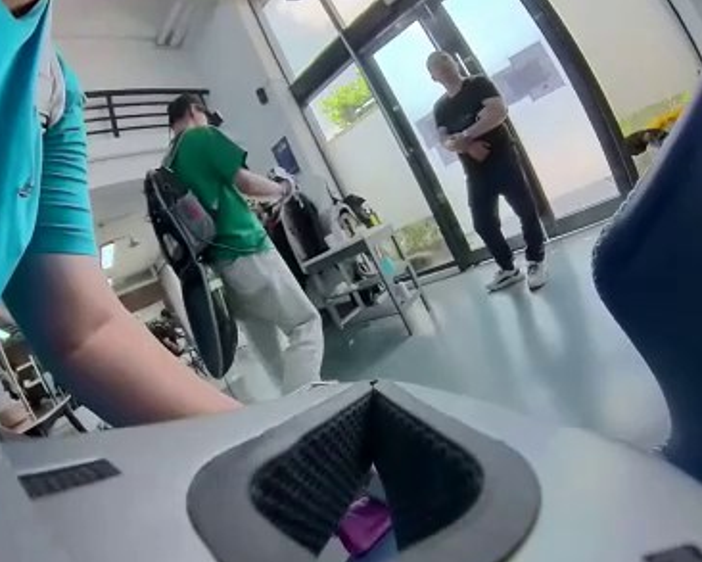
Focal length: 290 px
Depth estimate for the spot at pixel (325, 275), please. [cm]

242.1

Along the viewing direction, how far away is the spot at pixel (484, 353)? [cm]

132.1

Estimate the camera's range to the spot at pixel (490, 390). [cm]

107.0

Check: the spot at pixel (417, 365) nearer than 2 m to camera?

Yep.

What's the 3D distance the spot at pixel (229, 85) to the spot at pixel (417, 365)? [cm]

388.1

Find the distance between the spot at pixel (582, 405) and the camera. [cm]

73.5

